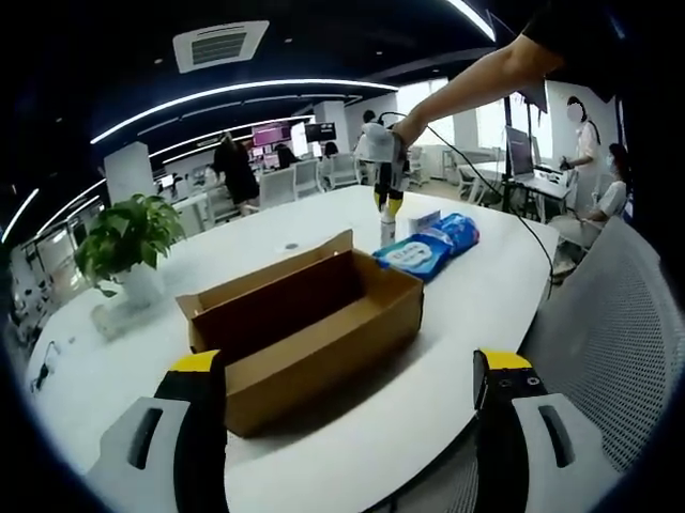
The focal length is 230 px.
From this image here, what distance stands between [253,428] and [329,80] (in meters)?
5.554

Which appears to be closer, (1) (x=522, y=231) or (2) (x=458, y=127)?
(1) (x=522, y=231)

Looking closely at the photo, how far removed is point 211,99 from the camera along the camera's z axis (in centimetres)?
339.0

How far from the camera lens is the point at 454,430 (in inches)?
6.61

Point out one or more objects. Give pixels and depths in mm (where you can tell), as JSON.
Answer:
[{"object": "potted plant", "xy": [122, 241]}, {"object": "white table", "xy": [450, 321], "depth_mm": 319}, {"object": "grey mesh chair", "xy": [610, 342]}, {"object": "wipes pack", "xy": [426, 247], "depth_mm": 475}, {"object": "brown cardboard shoe box", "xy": [305, 326], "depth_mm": 348}]

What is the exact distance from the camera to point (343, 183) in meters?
3.506

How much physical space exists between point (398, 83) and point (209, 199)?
542.3 cm

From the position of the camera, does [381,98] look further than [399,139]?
Yes

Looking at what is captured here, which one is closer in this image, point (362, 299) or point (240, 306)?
point (240, 306)

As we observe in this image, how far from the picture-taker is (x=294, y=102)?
212.66 inches

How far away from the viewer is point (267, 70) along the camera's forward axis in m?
3.027

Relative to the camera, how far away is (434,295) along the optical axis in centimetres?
37.9

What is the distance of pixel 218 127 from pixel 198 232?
436.3 cm

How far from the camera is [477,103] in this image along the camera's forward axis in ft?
0.959

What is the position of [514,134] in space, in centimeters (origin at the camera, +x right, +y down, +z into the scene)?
(74.2, -54.4, 71.8)

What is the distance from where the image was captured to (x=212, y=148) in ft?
16.941

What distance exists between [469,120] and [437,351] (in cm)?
541.3

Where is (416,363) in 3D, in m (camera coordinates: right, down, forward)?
(0.086, 0.144, 0.262)
